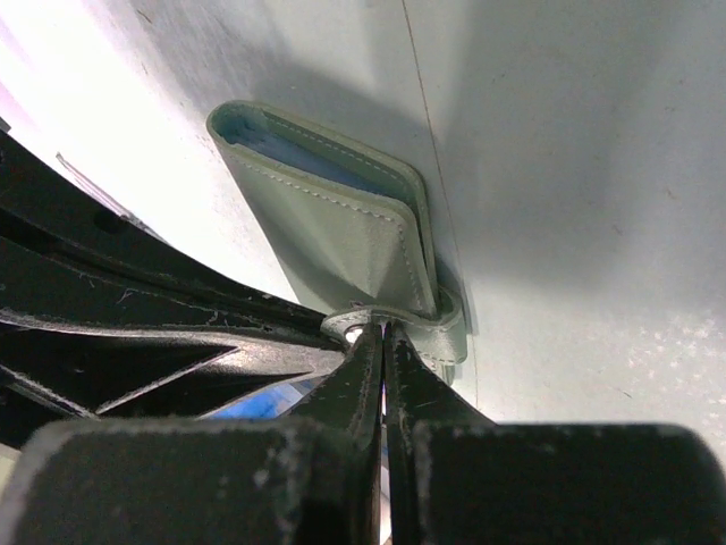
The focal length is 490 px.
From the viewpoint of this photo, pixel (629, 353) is 0.099 meters away.
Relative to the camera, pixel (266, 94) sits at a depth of 0.138 meters.
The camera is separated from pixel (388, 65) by 0.094 meters.
